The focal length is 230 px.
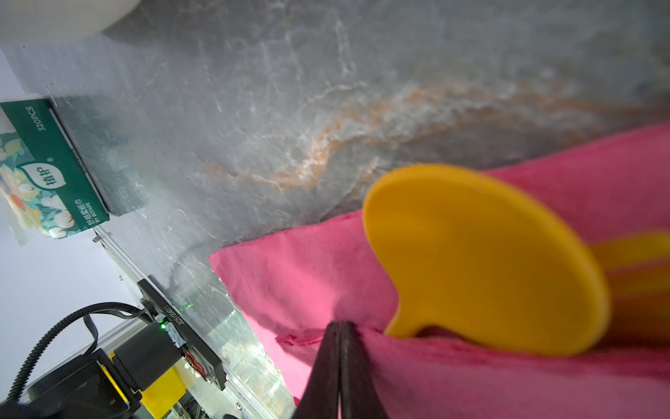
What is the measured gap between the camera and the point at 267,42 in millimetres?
64

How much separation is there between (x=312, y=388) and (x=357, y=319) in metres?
0.026

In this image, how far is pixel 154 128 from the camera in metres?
0.128

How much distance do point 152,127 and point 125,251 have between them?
1.111 feet

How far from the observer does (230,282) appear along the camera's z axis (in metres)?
0.139

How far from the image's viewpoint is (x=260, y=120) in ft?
0.256

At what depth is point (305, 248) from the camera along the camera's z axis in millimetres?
85

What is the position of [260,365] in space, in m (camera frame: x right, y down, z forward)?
(-0.064, 0.125, 0.192)

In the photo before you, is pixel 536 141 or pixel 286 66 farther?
pixel 286 66

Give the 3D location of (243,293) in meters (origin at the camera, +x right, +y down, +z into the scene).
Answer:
(-0.054, 0.049, 0.134)

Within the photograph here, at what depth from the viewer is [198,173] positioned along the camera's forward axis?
0.119 meters

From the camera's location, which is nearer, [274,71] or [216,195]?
[274,71]

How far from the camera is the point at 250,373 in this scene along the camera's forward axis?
0.220m

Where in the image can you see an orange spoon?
(471, 261)

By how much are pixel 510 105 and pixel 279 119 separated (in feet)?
0.192

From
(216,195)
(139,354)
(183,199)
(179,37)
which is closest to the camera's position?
(179,37)

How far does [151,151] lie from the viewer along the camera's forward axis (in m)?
0.143

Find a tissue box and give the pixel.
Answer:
(44, 170)

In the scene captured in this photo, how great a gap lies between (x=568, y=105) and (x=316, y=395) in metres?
0.077
